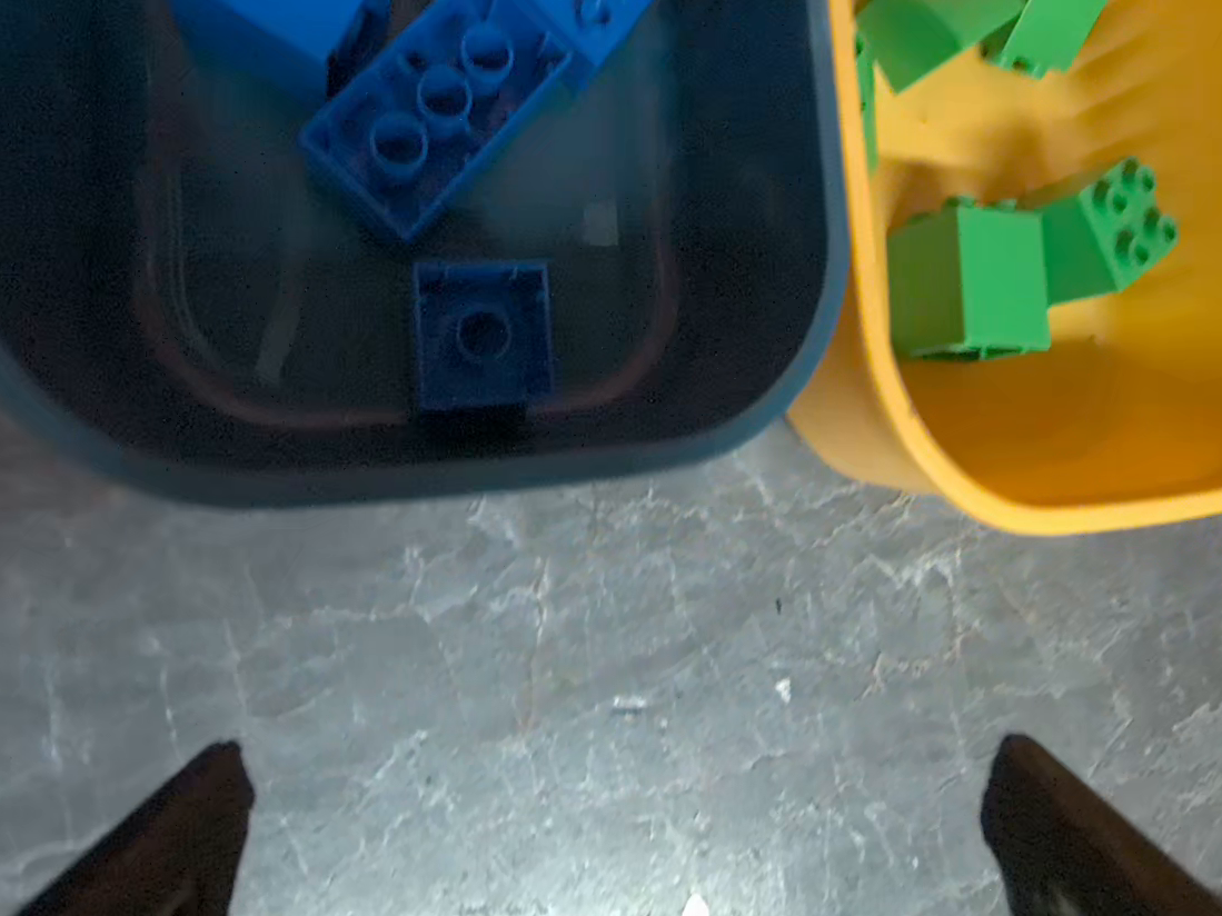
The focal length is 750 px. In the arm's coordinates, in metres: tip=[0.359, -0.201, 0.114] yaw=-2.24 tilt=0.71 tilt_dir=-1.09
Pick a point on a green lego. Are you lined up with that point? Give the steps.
Green lego: pixel (962, 256)
Spot straight below the gripper: (474, 639)
Offset right in the image ≈ 0.132 m
Offset up in the image ≈ 0.096 m
Image right, in the arm's axes = (cos(yaw), sin(yaw)) = (cos(-2.24), sin(-2.24)) = (-0.620, -0.784)
Image up, in the arm's axes = (-sin(yaw), cos(yaw)) = (0.784, -0.620)
Move = offset right × image right + offset up × image up = 0.132 × (-0.620, -0.784) + 0.096 × (0.784, -0.620) = (-0.007, -0.163) m
Goal = tip + move = (0.359, -0.201) + (-0.007, -0.163) = (0.352, -0.364) m
Distance to move = √((-0.007)² + (-0.163)²) = 0.163 m
Lined up (within 0.02 m)? 0.163 ≥ 0.02, so no
